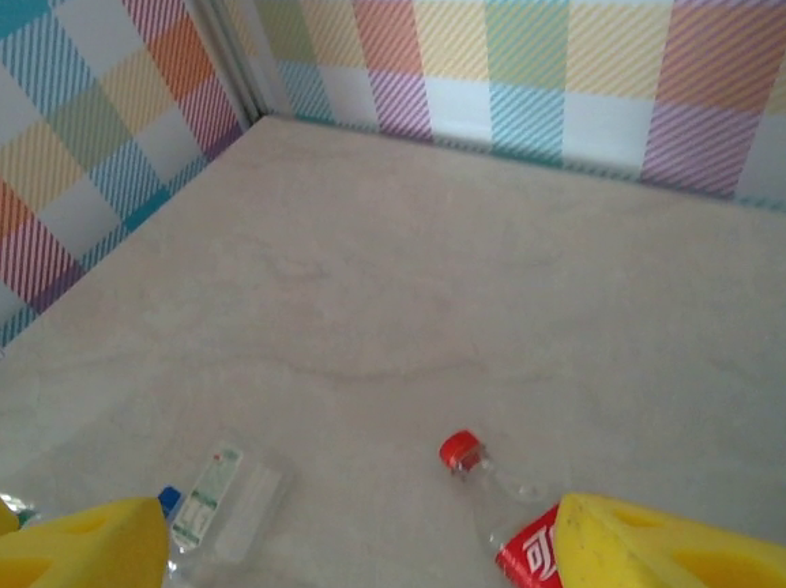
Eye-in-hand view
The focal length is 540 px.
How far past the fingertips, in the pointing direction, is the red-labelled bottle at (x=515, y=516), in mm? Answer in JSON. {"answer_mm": 214}
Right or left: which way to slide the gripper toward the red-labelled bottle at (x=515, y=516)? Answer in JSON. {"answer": "right"}
